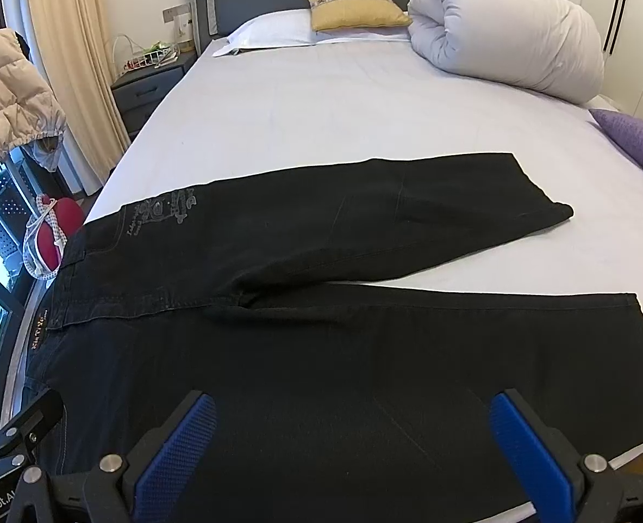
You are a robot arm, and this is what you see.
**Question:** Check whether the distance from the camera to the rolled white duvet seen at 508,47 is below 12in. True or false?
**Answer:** False

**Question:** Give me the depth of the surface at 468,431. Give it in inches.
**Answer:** 8.9in

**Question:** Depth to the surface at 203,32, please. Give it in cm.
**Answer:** 142.2cm

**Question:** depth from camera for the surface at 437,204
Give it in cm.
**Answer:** 41.3cm

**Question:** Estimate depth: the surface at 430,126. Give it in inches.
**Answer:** 22.7in

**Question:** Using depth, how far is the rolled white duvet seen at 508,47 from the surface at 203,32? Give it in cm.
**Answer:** 150.5cm

